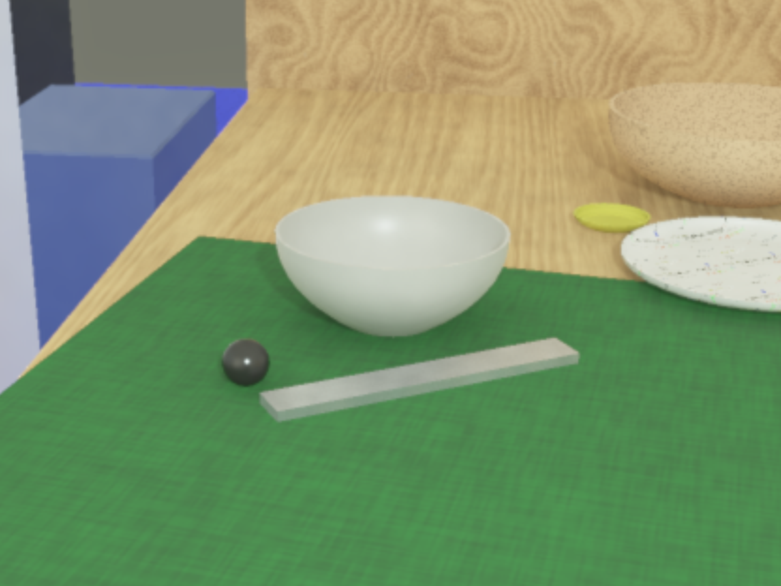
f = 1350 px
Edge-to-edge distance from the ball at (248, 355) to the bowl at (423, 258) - 5.4cm
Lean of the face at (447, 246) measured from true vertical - 32°
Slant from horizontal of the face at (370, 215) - 77°
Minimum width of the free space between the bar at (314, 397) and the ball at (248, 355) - 1.3cm
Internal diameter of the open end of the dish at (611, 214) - 5.4cm
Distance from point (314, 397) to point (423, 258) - 19.3cm
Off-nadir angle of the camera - 69°
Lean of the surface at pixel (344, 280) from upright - 11°
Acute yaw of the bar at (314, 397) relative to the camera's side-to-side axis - 27°
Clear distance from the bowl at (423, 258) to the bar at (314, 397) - 2.8cm
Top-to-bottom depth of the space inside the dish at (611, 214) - 0.7cm
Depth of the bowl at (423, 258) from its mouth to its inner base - 5.4cm
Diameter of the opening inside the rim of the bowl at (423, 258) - 14.0cm
